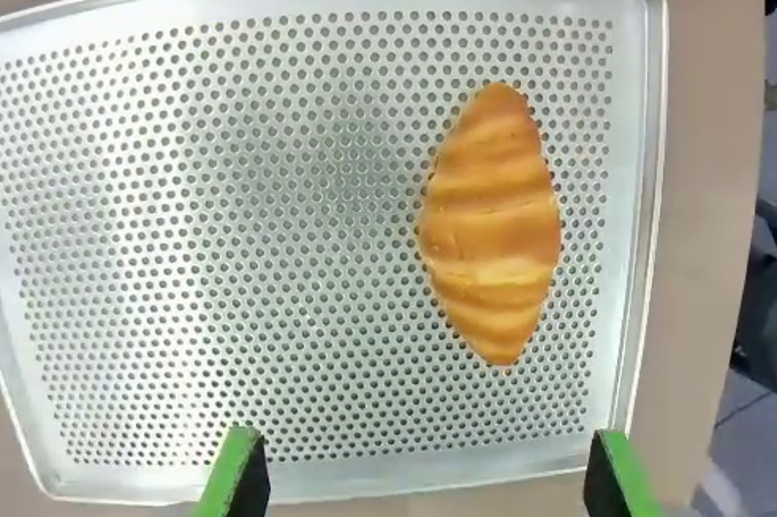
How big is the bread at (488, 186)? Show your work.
Physical span ≈ 14.3 cm
Endpoints: (488, 84), (488, 362)
Span in the image = 362 − 84 = 278 px
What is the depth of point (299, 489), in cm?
34.2
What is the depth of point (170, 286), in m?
0.29
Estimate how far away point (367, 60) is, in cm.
27.2
